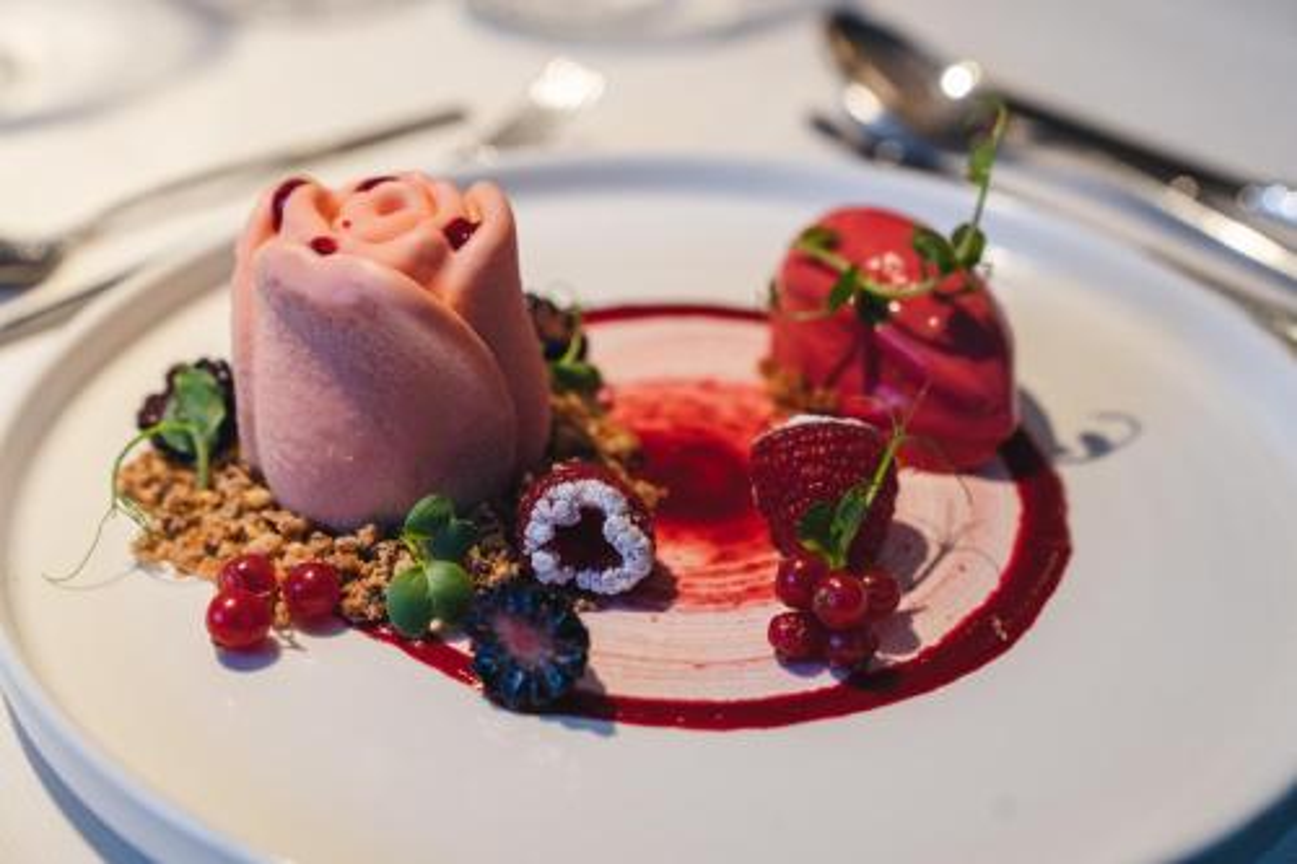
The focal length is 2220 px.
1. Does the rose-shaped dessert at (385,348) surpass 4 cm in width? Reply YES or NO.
YES
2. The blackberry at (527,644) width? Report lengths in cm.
about 1.9 cm
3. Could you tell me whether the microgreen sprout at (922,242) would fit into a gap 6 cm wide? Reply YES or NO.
YES
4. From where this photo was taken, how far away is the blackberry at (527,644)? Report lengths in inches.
about 13.0 in
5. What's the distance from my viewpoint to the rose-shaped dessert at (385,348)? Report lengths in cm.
about 35.1 cm
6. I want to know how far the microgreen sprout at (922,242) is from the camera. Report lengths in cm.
about 39.4 cm
